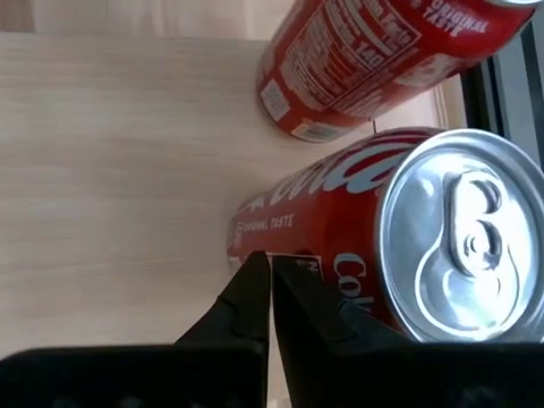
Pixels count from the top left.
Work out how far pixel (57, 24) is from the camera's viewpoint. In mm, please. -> ~214 mm
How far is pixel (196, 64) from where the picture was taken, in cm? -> ~19.4 cm
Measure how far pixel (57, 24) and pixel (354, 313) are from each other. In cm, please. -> ~24.3 cm
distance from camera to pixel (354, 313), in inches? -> ~2.8 in
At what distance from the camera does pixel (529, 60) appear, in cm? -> ~168.7 cm
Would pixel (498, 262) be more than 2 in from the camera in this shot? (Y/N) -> Y
